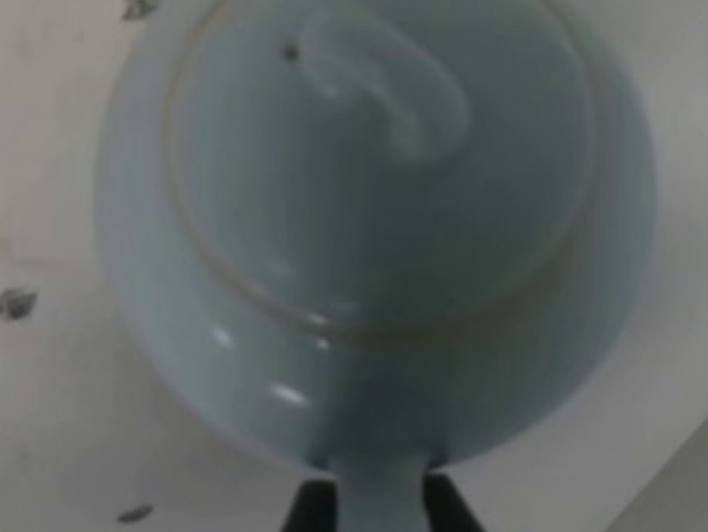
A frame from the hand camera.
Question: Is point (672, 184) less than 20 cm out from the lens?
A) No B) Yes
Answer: A

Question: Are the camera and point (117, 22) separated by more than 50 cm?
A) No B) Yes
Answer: A

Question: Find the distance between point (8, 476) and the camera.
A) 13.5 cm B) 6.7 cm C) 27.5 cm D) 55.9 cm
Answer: C

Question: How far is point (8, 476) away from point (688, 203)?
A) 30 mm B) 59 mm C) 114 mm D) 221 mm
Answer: D

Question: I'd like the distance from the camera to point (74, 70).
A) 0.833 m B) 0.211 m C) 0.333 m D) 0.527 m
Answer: B

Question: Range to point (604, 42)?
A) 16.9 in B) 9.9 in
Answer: B

